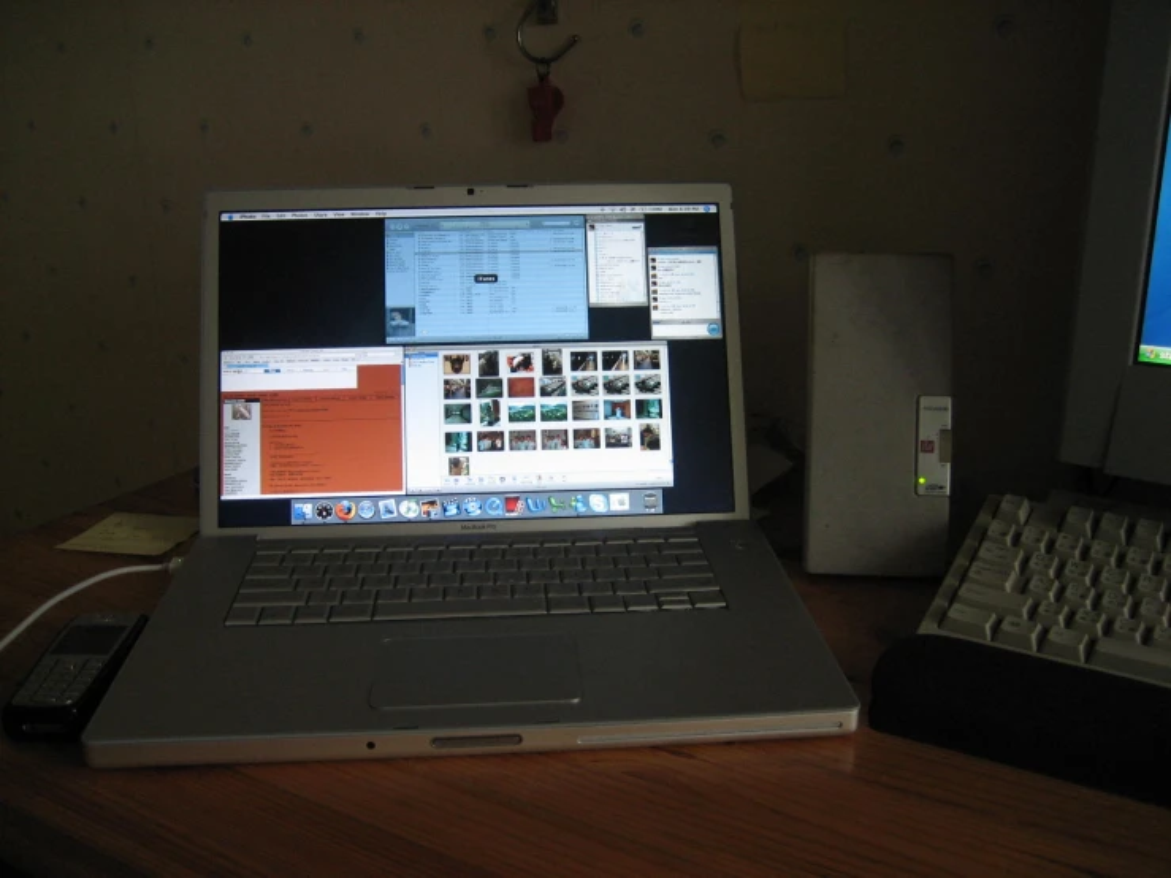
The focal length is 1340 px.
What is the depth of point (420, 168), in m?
1.02
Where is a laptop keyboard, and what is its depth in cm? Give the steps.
Location: (472, 580)
Opposite edges: (240, 590), (710, 571)
Size in the image = √((710 − 240)² + (590 − 571)²) = 470 px
True size ≈ 27.1 cm
Depth = focal length × true size ÷ size in the image = 1340 × 27.1 ÷ 470 = 77.3 cm
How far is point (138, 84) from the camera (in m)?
1.10
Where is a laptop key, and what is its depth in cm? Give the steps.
Location: (460, 609)
Opposite edges: (374, 612), (544, 606)
Size in the image = √((544 − 374)² + (612 − 606)²) = 170 px
True size ≈ 9.4 cm
Depth = focal length × true size ÷ size in the image = 1340 × 9.4 ÷ 170 = 74.1 cm
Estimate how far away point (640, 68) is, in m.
0.95
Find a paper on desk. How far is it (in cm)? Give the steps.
Location: (135, 534)
Opposite edges: (57, 547), (198, 526)
Size in the image = √((198 − 57)² + (547 − 526)²) = 143 px
True size ≈ 9.6 cm
Depth = focal length × true size ÷ size in the image = 1340 × 9.6 ÷ 143 = 90.0 cm
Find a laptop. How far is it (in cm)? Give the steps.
Location: (469, 488)
Opposite edges: (171, 584), (742, 419)
Size in the image = √((742 − 171)² + (584 − 419)²) = 594 px
True size ≈ 37.1 cm
Depth = focal length × true size ÷ size in the image = 1340 × 37.1 ÷ 594 = 83.7 cm
